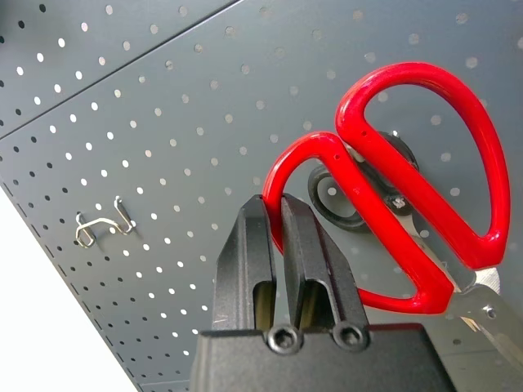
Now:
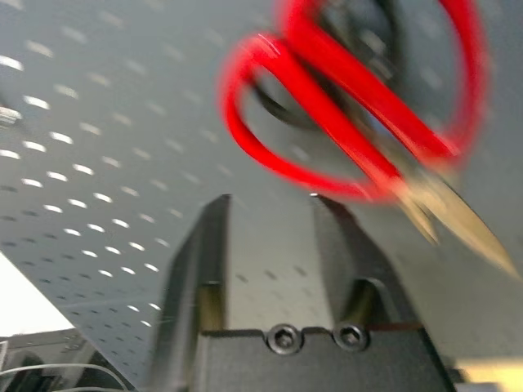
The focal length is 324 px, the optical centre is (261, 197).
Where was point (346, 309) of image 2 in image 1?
on the gripper
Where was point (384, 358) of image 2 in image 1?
on the gripper
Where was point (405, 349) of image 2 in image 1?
on the gripper
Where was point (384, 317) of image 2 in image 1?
on the gripper
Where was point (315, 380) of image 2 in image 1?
on the gripper
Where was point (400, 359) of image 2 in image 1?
on the gripper
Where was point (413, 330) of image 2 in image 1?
on the gripper
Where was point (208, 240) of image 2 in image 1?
on the gripper
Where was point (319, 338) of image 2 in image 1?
on the gripper
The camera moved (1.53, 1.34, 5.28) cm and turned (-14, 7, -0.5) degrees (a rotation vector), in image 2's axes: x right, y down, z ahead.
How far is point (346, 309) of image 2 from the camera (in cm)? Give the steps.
Same point in image 1: it moves with the camera, so can't triangulate
Depth ≈ 8.8 cm
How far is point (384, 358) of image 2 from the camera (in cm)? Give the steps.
Same point in image 1: it moves with the camera, so can't triangulate
Depth ≈ 6.2 cm
